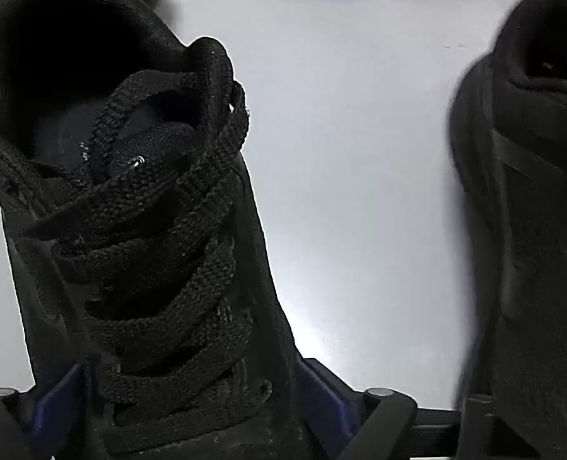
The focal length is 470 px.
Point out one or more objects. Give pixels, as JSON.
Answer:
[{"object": "black laced sneaker", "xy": [135, 223]}]

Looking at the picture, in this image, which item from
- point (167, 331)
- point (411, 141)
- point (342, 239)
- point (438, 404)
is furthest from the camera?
point (411, 141)

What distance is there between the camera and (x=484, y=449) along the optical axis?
0.237ft

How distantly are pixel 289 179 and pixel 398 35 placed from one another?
0.148 meters

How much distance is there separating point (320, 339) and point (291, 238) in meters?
0.051

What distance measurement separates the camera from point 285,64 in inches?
11.08

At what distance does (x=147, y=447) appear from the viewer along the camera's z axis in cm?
10.4

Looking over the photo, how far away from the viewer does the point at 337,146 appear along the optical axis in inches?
10.07

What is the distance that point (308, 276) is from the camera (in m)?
0.221

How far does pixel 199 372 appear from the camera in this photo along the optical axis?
0.107 meters

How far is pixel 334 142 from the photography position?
257mm

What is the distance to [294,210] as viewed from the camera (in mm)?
236

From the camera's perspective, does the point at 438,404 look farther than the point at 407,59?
No

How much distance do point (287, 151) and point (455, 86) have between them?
0.421 feet

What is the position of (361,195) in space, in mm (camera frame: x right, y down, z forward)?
(41, -18, 243)

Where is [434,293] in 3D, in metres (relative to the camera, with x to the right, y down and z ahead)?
(0.075, 0.030, 0.222)

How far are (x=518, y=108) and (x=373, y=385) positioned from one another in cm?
13.3

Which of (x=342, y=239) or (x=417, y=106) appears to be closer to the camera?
(x=342, y=239)
